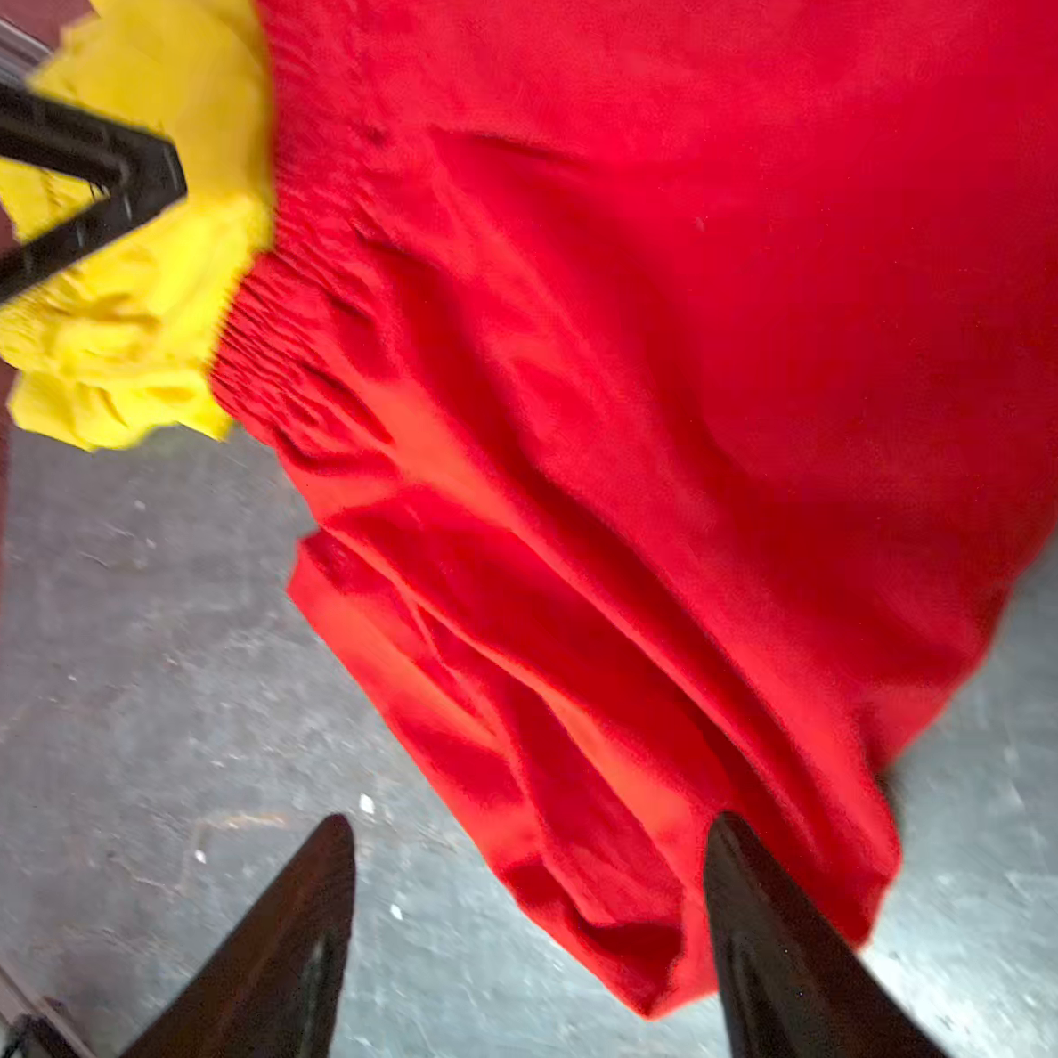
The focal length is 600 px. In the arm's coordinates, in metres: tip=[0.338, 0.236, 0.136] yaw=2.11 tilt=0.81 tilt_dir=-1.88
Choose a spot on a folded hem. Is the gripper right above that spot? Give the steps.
Folded hem: pixel (610, 914)
Going straight down, the gripper lands at: (683, 741)
Error right in the picture: about -0.029 m
Error up in the picture: about -0.054 m
Picture right, in the arm's axes = (cos(yaw), sin(yaw)) = (cos(2.11), sin(2.11)) = (-0.513, 0.858)
Picture up, in the arm's axes = (-sin(yaw), cos(yaw)) = (-0.858, -0.513)
Move = error right * picture right + error up * picture up = -0.029 * (-0.513, 0.858) + (-0.054) * (-0.858, -0.513) = (0.061, 0.003) m
Target = tip + move = (0.338, 0.236) + (0.061, 0.003) = (0.399, 0.239) m
Distance to move = sqrt(0.061^2 + 0.003^2) = 0.061 m
Lined up (within 0.02 m)? 0.061 >= 0.02, so no
